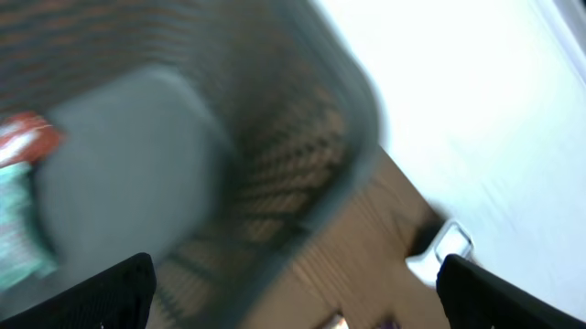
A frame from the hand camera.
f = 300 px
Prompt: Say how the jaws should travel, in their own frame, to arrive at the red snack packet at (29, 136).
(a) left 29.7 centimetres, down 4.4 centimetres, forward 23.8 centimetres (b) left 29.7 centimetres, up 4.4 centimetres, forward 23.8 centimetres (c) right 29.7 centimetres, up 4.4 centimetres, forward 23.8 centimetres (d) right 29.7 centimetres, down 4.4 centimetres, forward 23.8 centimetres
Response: a

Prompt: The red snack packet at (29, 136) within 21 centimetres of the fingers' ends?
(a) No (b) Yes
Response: a

